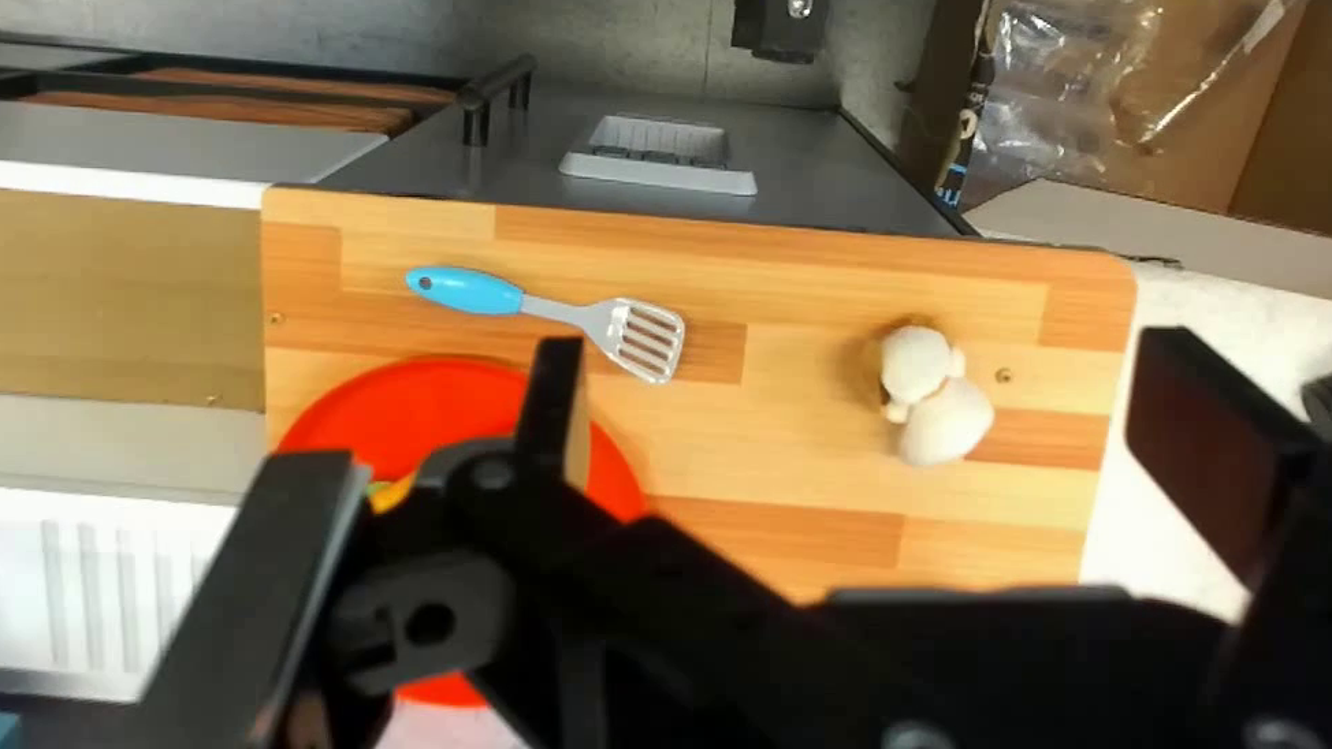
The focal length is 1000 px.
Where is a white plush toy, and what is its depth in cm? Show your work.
Pixel: (940, 405)
Edge pixels: (907, 327), (957, 458)
Size in the image = sqrt((957 - 907)**2 + (458 - 327)**2) = 140 px
Real size ~ 6.6 cm
Distance from the camera = focal length * real size / size in the image = 1000 * 6.6 / 140 = 47.1 cm
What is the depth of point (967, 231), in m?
0.498
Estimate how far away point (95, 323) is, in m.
0.609
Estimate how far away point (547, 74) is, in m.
1.003
